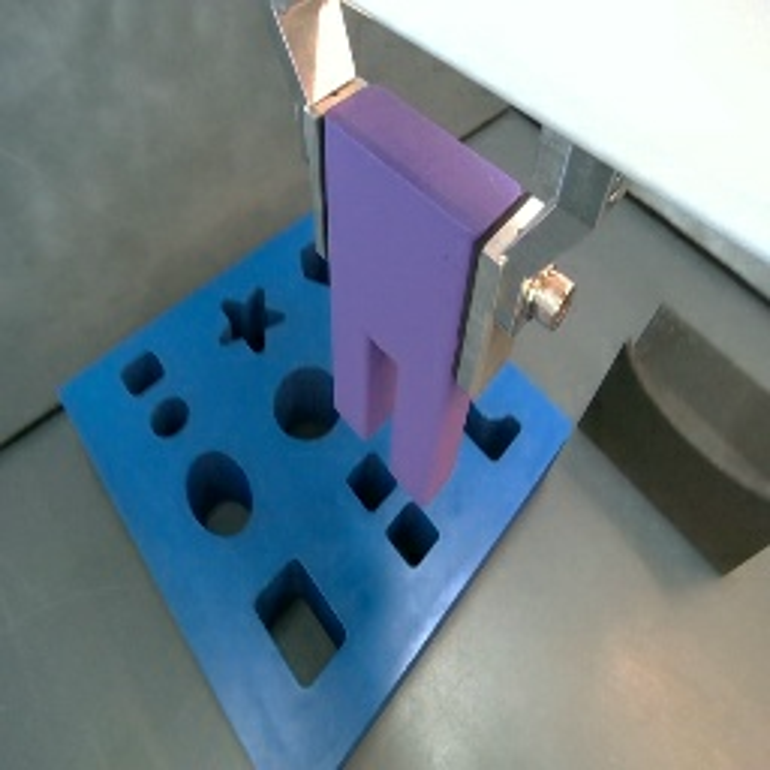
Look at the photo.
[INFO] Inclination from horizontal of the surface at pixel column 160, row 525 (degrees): 1
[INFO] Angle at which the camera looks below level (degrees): 53
